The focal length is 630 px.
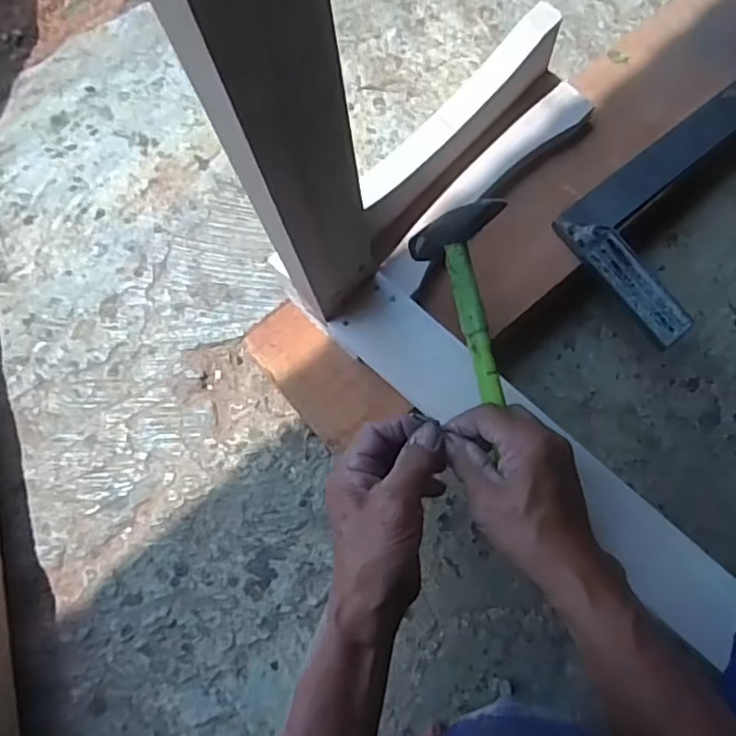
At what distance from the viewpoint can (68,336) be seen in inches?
25.35

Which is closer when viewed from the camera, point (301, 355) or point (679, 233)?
point (301, 355)

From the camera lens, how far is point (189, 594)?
1.899 feet

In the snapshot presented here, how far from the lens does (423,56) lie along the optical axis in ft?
2.294

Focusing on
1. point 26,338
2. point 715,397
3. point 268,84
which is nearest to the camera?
point 268,84

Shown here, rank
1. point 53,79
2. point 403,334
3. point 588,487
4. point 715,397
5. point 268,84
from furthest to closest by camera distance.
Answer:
point 53,79 → point 715,397 → point 403,334 → point 588,487 → point 268,84

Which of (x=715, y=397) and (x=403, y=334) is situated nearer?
(x=403, y=334)

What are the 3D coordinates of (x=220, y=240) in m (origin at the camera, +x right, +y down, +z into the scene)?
(-0.140, -0.126, 0.656)

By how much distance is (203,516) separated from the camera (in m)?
0.593

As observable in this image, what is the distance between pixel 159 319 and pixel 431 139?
12.34 inches

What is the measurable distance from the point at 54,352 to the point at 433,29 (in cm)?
52.2

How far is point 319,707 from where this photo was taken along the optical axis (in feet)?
1.197

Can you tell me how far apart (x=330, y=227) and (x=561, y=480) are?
0.216 m

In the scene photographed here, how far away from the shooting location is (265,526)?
0.587 metres

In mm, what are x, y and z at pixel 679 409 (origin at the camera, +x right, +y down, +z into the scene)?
(312, 42, 581)

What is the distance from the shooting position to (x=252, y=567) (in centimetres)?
57.9

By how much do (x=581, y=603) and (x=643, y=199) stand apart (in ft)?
1.279

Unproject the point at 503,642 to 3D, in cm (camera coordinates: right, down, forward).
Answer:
(12.4, 24.8, 54.6)

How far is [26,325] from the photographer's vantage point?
0.649 metres

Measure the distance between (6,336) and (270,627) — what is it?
368 mm

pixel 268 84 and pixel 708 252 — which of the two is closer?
pixel 268 84

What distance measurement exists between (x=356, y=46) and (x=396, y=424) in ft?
1.565

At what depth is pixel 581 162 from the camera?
1.891 ft
